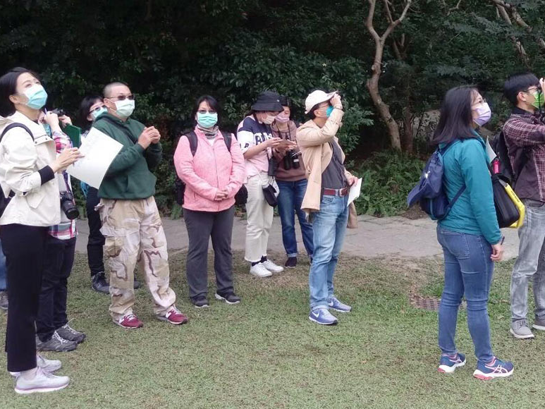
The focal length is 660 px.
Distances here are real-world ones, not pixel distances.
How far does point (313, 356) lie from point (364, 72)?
7.58 meters

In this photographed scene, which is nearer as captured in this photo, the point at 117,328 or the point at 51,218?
the point at 51,218

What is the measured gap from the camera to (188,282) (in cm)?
571

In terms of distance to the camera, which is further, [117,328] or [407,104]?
[407,104]

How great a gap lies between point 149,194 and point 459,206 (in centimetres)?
233

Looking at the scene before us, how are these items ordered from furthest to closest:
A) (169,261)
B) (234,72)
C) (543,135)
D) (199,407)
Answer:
1. (234,72)
2. (169,261)
3. (543,135)
4. (199,407)

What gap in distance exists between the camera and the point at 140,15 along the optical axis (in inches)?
414

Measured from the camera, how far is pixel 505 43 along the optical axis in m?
10.9

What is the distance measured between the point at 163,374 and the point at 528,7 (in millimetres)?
7976

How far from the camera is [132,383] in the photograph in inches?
160

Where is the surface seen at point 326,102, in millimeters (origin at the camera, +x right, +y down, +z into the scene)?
(425, -798, 5174)

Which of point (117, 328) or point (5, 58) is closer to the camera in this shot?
point (117, 328)

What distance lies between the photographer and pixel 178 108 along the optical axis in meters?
10.7

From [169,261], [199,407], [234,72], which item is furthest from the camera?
[234,72]

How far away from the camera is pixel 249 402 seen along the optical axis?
381cm

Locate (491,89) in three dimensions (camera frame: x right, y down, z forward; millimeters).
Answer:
(3593, -1878, 10862)

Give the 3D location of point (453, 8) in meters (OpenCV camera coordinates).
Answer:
(3.30, -3.58, 12.07)

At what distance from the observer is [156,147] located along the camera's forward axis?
203 inches

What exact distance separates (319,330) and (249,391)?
3.83 ft

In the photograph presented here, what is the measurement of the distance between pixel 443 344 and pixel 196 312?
210cm

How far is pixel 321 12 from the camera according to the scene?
39.6ft

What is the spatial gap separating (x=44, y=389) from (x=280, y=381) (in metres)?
1.43

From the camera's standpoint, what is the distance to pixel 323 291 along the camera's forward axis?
5213 millimetres
